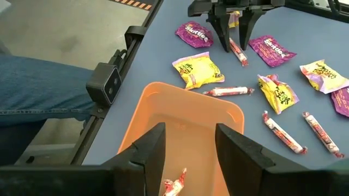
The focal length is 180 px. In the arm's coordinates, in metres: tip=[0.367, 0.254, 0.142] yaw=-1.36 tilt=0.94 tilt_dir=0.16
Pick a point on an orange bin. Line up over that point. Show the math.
Orange bin: at (185, 136)
Spot straight below the gripper: (177, 173)
Error right in the image: about 0.012 m
Error up in the image: about 0.052 m
Image right, in the arm's axes = (cos(yaw), sin(yaw)) = (cos(-1.36), sin(-1.36)) = (0.209, -0.978)
Image up, in the arm's axes = (-sin(yaw), cos(yaw)) = (0.978, 0.209)
Move = error right * image right + error up * image up = 0.012 * (0.209, -0.978) + 0.052 * (0.978, 0.209) = (0.053, -0.001) m
Goal = tip + move = (0.367, 0.254) + (0.053, -0.001) = (0.420, 0.253) m
Distance to move = sqrt(0.053^2 + (-0.001)^2) = 0.053 m
Lined up before moving (within 0.02 m)? 0.053 >= 0.02, so no
